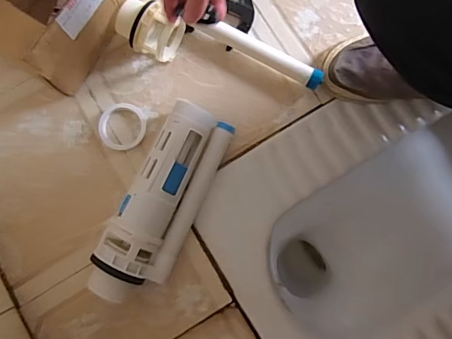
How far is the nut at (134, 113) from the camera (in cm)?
65.5
